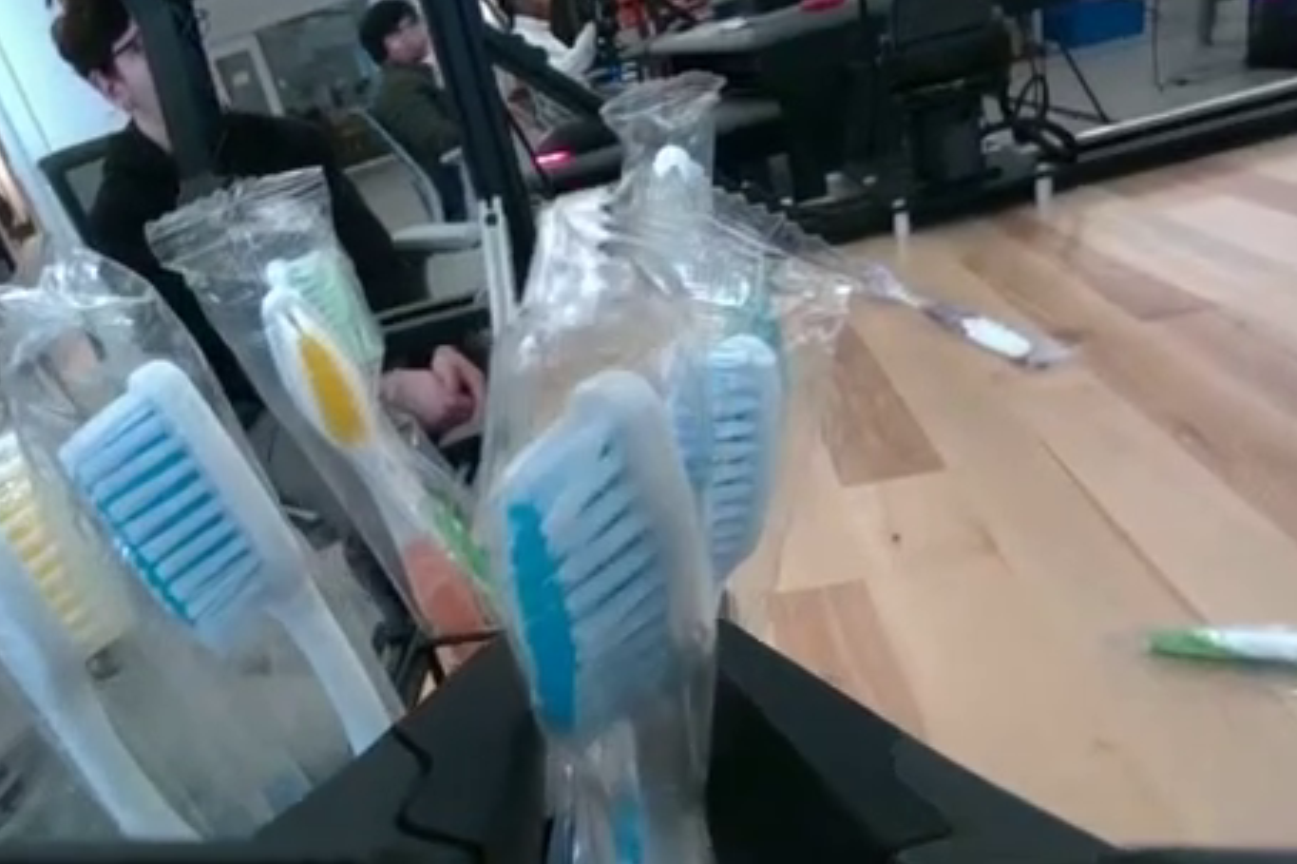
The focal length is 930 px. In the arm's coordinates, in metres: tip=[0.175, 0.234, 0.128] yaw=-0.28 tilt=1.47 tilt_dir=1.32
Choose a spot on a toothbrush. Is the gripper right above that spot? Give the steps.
Toothbrush: at (161, 469)
Where the gripper would land: below the image
Error right in the image ≈ -0.042 m
Error up in the image ≈ 0.000 m
Image right, in the arm's axes = (cos(yaw), sin(yaw)) = (cos(-0.28), sin(-0.28)) = (0.961, -0.276)
Image up, in the arm's axes = (-sin(yaw), cos(yaw)) = (0.276, 0.961)
Move = error right × image right + error up × image up = -0.042 × (0.961, -0.276) + 0.000 × (0.276, 0.961) = (-0.040, 0.012) m
Target = tip + move = (0.175, 0.234) + (-0.040, 0.012) = (0.135, 0.246) m
Length of the move = √((-0.040)² + 0.012²) = 0.042 m
Lined up (within 0.02 m)? 0.042 ≥ 0.02, so no
